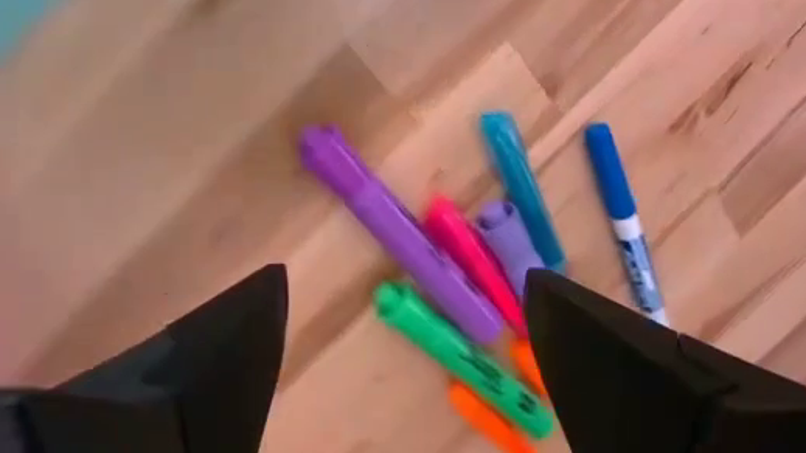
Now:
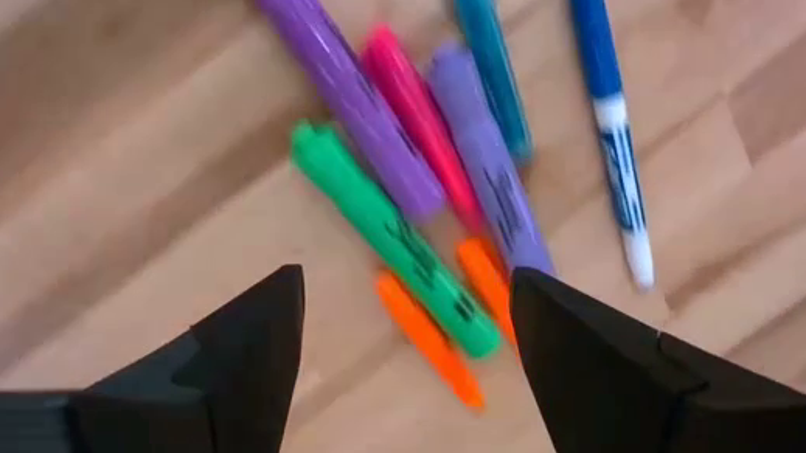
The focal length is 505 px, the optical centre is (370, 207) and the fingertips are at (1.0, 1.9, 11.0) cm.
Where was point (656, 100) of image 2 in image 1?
[659, 203]
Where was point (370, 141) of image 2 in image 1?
[441, 293]
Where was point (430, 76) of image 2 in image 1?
[482, 228]
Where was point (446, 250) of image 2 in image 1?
[506, 360]
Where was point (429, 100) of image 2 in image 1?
[483, 247]
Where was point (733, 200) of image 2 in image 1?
[728, 267]
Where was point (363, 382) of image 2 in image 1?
out of view
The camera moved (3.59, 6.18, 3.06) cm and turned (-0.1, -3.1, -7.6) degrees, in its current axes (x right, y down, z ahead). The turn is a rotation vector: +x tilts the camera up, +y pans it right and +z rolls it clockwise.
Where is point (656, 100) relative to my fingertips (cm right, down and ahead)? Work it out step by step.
In image 1: (659, 203)
Lens distortion: small
Corrected for the turn = (659, 203) rotated by (0.1, 3.1, 7.6) degrees = (694, 243)
Parallax in y = 243 − 100 = 143 px
Pixels from centre = 243 − 207 = 36 px
Depth = (focal length × move down − pixels from centre × move ahead) / parallax = (505 × 6.18 − 36 × 3.06) / 143 = (3120.9 − 110.16) / 143 = 3010.74 / 143 = 21.1 cm
Right of the camera = (x − centre x) × depth / focal length = (656 − 370) × 21.1 / 505 = 11.9 cm
Down from the camera = (y − centre y) × depth / focal length = (100 − 207) × 21.1 / 505 = -4.5 cm
Offset = (right, down, depth) − fingertips = (11.9, -4.5, 21.1) − (1.0, 1.9, 11.0) = (10.9, -6.4, 10.1) cm
If I closed now, would that point be between the fingertips? no
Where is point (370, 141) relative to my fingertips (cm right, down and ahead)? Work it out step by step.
In image 1: (441, 293)
Lens distortion: small
Corrected for the turn = (441, 293) rotated by (0.1, 3.1, 7.6) degrees = (457, 303)
Parallax in y = 303 − 141 = 162 px
Pixels from centre = 303 − 207 = 96 px
Depth = (focal length × move down − pixels from centre × move ahead) / parallax = (505 × 6.18 − 96 × 3.06) / 162 = (3120.9 − 293.76) / 162 = 2827.14 / 162 = 17.5 cm
Right of the camera = (x − centre x) × depth / focal length = (370 − 370) × 17.5 / 505 = 0.0 cm
Down from the camera = (y − centre y) × depth / focal length = (141 − 207) × 17.5 / 505 = -2.3 cm
Offset = (right, down, depth) − fingertips = (0.0, -2.3, 17.5) − (1.0, 1.9, 11.0) = (-1.0, -4.2, 6.5) cm
If I closed now, would that point be between the fingertips? no
